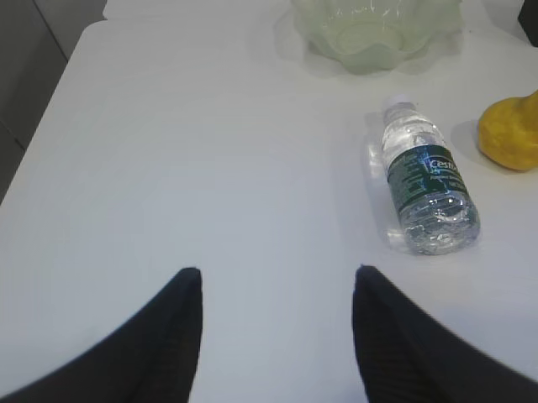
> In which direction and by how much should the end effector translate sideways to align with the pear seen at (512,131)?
22.5 cm to the right
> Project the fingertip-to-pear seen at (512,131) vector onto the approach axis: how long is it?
28.7 cm
